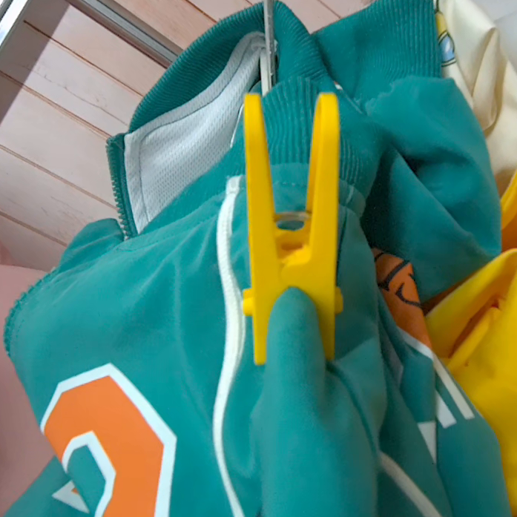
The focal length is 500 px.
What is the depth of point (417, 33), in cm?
19.6
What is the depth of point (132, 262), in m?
0.144
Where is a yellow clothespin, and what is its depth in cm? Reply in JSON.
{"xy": [293, 252], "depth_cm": 9.6}
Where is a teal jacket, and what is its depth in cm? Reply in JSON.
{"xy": [194, 440], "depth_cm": 11.1}
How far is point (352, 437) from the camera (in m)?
0.075
